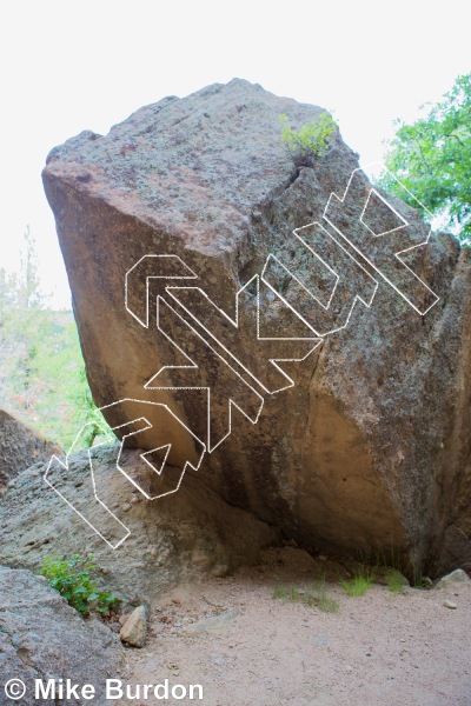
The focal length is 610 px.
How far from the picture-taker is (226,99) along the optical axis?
14.1ft

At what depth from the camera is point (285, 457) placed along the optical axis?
3.57 metres

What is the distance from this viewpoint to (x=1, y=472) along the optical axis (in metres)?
4.82

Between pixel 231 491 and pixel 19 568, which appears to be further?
pixel 231 491

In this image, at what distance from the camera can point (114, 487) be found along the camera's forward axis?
3834 millimetres

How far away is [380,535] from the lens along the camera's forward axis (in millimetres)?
3789

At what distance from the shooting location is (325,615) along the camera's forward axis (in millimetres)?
3244

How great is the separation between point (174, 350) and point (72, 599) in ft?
4.48

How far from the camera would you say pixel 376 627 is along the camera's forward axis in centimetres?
312

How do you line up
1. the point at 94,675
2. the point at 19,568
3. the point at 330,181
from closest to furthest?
the point at 94,675 < the point at 19,568 < the point at 330,181

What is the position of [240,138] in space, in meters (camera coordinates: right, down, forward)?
(0.03, -1.36, 3.86)

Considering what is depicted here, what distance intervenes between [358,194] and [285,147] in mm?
565

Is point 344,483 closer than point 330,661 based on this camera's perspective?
No

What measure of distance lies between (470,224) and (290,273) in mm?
3526

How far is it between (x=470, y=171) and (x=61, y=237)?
4433 millimetres

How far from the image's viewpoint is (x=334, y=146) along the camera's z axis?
3939 mm

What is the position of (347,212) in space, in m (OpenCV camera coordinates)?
(0.70, -0.88, 3.80)

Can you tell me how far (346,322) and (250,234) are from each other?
28.9 inches

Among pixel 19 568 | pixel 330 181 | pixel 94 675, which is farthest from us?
pixel 330 181

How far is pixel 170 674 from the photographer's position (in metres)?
2.59

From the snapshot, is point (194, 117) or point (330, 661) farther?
point (194, 117)

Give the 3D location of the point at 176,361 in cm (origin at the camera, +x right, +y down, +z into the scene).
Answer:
(-34, 5, 344)

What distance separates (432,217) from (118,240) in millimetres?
4162
